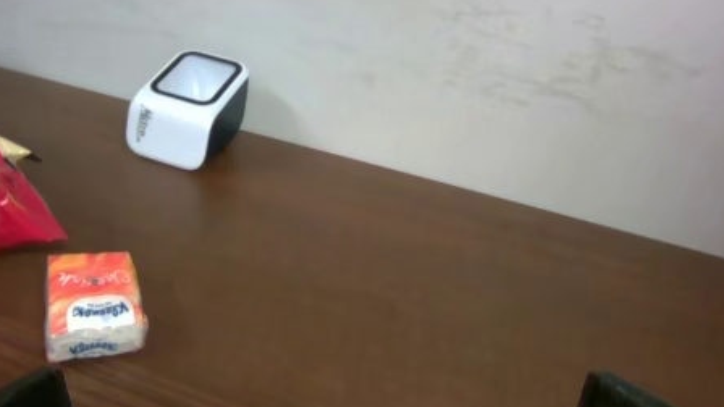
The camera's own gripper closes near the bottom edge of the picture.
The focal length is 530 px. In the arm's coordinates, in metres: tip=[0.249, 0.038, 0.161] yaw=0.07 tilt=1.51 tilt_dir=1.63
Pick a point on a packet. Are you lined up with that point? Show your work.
Packet: pixel (94, 309)
Spot straight below the gripper: below the image
Gap right in the image ≈ -0.109 m
Gap up in the image ≈ 0.169 m
Image right, in the arm's axes = (cos(yaw), sin(yaw)) = (cos(0.07), sin(0.07)) = (0.998, 0.070)
Image up, in the arm's axes = (-sin(yaw), cos(yaw)) = (-0.070, 0.998)
Move = gap right · image right + gap up · image up = -0.109 · (0.998, 0.070) + 0.169 · (-0.070, 0.998) = (-0.121, 0.161) m
Goal = tip + move = (0.249, 0.038) + (-0.121, 0.161) = (0.128, 0.199) m
Distance to move = √((-0.121)² + 0.161²) = 0.201 m
Lined up (within 0.02 m)? 0.201 ≥ 0.02, so no
